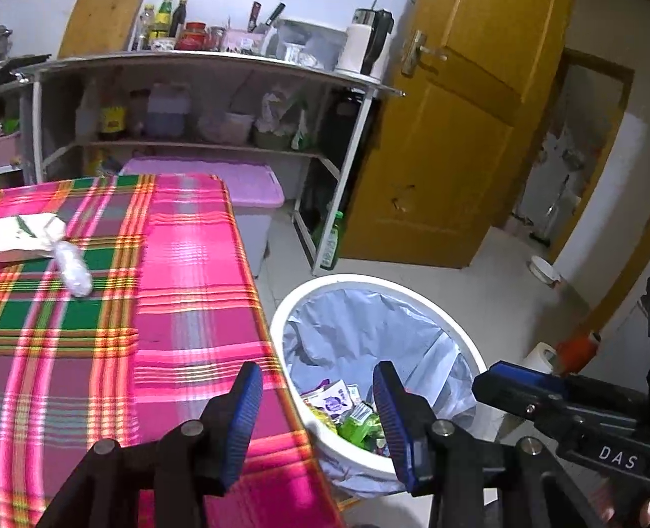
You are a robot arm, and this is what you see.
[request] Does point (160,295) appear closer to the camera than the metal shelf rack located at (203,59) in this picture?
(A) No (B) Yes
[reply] B
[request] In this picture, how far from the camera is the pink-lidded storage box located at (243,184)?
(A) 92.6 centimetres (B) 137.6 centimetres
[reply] A
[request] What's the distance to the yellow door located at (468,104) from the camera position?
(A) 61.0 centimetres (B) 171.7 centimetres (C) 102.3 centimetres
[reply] C
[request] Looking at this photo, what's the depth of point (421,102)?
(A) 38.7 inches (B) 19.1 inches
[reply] A
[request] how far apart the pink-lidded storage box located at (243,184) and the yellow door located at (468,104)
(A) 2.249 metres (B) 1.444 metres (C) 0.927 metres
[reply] C
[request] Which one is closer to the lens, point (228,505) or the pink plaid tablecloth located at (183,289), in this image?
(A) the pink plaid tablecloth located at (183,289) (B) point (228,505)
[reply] B
